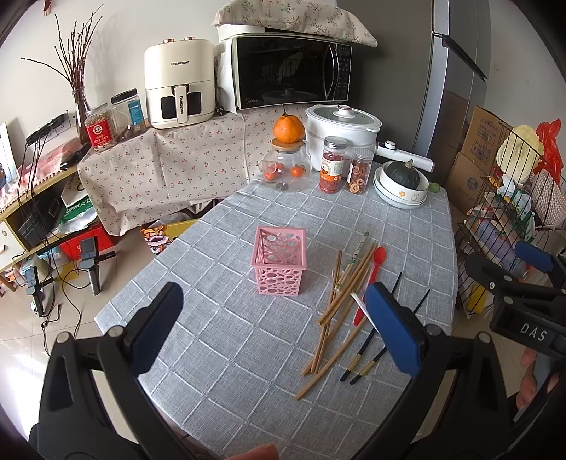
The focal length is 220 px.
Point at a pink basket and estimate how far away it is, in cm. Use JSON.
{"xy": [279, 248], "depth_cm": 37.5}
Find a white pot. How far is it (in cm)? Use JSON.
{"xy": [354, 125], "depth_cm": 50.5}
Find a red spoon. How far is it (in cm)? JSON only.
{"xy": [380, 254], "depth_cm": 42.0}
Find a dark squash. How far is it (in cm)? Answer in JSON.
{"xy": [399, 171], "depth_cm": 49.0}
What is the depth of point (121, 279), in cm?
65.5
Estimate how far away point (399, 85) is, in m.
0.641
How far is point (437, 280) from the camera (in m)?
0.364
